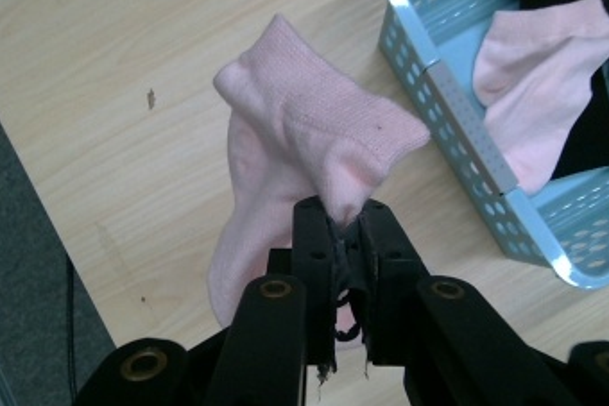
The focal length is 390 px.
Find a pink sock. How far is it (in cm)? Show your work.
Pixel: (550, 43)
Edges: (478, 51), (585, 106)
Span in pixels = sqrt((585 - 478)^2 + (106 - 51)^2) = 120 px
Actual span ≈ 8.1 cm
Distance from the camera = focal length * actual span / span in pixels = 390 * 8.1 / 120 = 26.3 cm
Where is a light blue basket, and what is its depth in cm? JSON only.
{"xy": [600, 222], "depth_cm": 25.9}
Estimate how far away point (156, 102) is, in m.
0.296
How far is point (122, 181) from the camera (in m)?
0.293
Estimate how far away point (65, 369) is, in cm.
90.7
